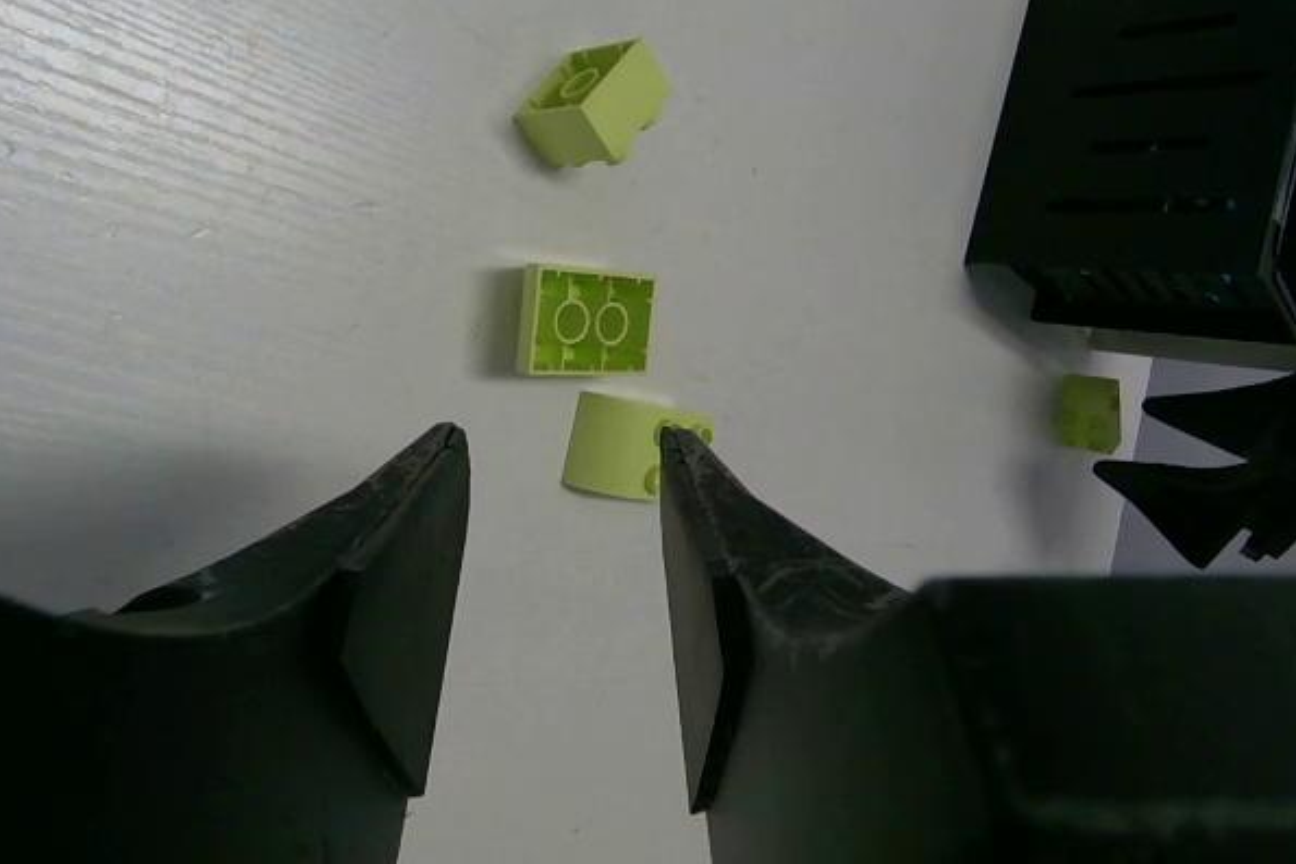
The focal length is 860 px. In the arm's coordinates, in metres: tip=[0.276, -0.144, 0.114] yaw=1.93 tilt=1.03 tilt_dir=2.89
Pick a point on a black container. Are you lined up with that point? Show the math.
Black container: pixel (1140, 194)
Going straight down, the gripper lands at: (305, 383)
Offset right in the picture ~ 0.374 m
Offset up in the picture ~ 0.065 m
Picture right, in the arm's axes = (cos(yaw), sin(yaw)) = (cos(1.93), sin(1.93)) = (-0.352, 0.936)
Picture up, in the arm's axes = (-sin(yaw), cos(yaw)) = (-0.936, -0.352)
Move = offset right * picture right + offset up * picture up = 0.374 * (-0.352, 0.936) + 0.065 * (-0.936, -0.352) = (-0.192, 0.327) m
Goal = tip + move = (0.276, -0.144) + (-0.192, 0.327) = (0.084, 0.183) m
Distance to move = sqrt((-0.192)**2 + 0.327**2) = 0.379 m
Lined up (within 0.02 m)? 0.379 >= 0.02, so no
